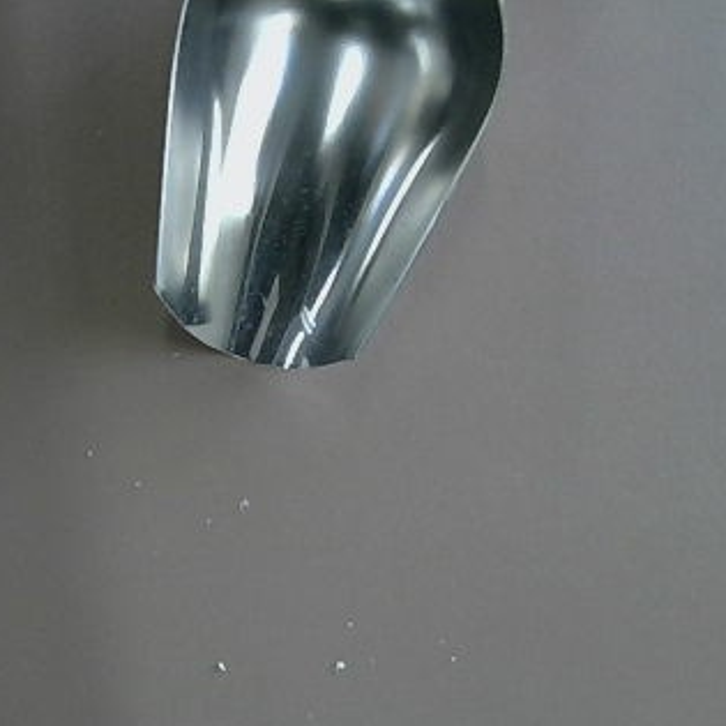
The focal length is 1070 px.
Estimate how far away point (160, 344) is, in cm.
35.2
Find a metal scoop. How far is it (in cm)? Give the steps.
Position in the image: (328, 157)
Edge pixels: (171, 64), (488, 109)
Size in pixels = √((488 - 171)² + (109 - 64)²) = 320 px
Physical size ≈ 9.6 cm
Distance from the camera = focal length × physical size / size in pixels = 1070 × 9.6 / 320 = 32.1 cm
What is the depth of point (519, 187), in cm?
35.5
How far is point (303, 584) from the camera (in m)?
0.35
